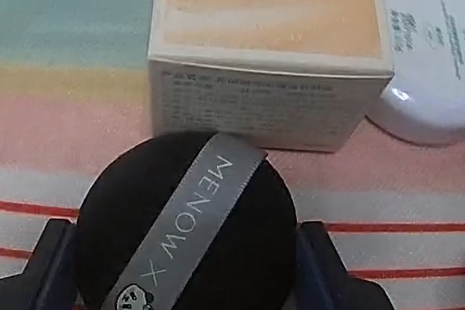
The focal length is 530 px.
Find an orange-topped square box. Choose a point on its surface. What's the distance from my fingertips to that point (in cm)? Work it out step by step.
Where the fingertips would meet: at (179, 238), depth: about 13.1 cm
Orange-topped square box: at (269, 45), depth: about 10.4 cm
Ahead = object depth - fingertip depth = 10.4 - 13.1 = -2.7 cm
Right of the fingertips: about 1.8 cm
Down from the fingertips: about -4.6 cm
Distance = sqrt(ahead^2 + right^2 + down^2) = sqrt((-2.7)^2 + 1.8^2 + (-4.6)^2) = 5.6 cm
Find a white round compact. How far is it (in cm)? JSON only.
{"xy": [445, 88], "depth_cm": 13.3}
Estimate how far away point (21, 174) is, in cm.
13.5
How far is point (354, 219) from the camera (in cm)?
13.3
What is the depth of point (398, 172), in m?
0.139
